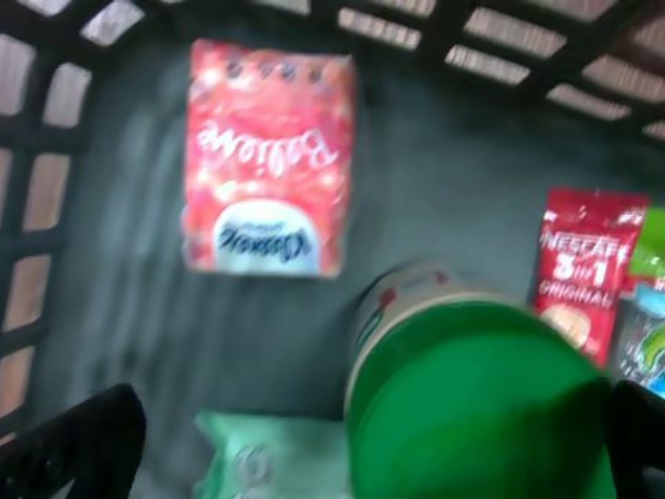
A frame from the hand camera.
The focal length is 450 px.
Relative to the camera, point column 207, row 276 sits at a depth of 183mm.
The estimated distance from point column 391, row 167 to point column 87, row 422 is 128mm.
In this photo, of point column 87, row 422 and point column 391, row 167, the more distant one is point column 391, row 167.
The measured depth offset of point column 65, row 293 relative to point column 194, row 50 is 29mm.
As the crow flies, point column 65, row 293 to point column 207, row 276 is 53mm.
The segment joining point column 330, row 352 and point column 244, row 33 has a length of 125mm.
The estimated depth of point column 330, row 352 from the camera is 182mm.
